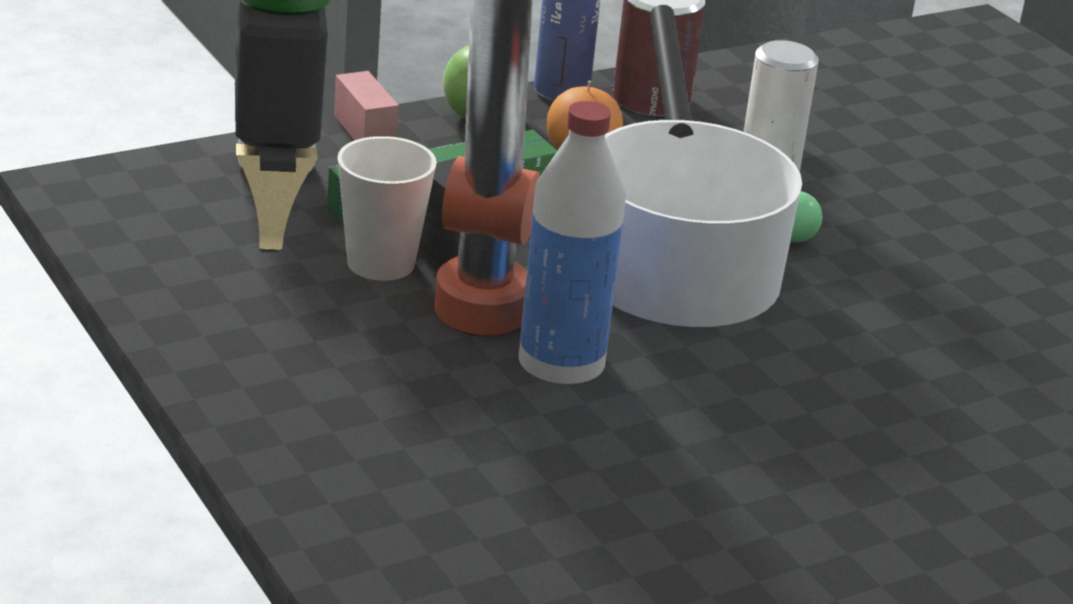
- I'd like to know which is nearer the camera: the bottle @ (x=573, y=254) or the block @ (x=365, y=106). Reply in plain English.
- The bottle is the nearer one.
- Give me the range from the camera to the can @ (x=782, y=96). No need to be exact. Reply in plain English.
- Close to 1.8 metres.
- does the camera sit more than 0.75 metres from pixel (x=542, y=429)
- yes
